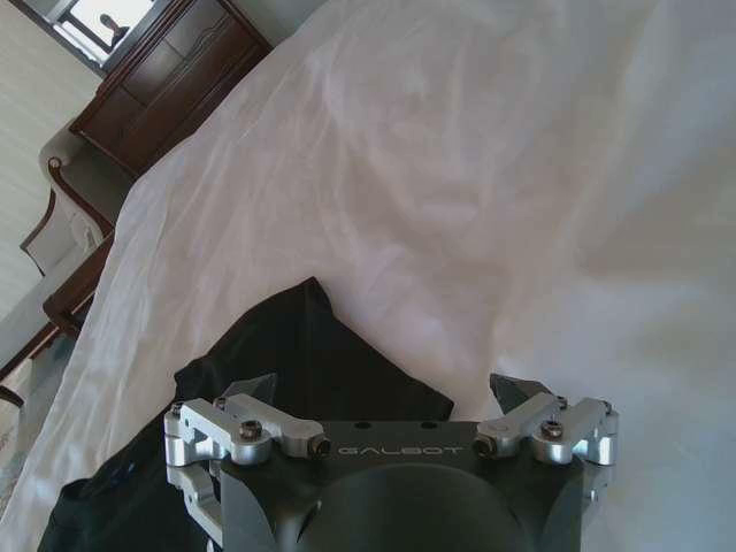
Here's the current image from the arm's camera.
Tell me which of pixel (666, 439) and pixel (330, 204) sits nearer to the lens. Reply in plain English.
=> Pixel (666, 439) sits closer.
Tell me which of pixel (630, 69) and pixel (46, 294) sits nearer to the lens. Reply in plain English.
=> Pixel (630, 69) sits closer.
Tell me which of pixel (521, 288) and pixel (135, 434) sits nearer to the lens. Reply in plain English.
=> Pixel (521, 288) sits closer.
